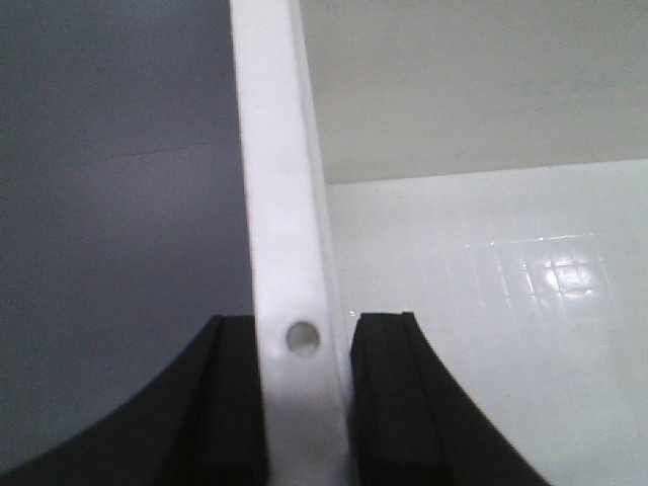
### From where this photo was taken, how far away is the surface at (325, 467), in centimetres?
8.3 cm

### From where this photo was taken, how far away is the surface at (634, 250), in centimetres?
59.5 cm

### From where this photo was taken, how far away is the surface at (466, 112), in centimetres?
25.9 cm

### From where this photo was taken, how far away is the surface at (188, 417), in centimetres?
7.4 cm

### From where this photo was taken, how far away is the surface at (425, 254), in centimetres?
48.2 cm

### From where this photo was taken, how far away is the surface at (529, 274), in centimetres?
49.3 cm

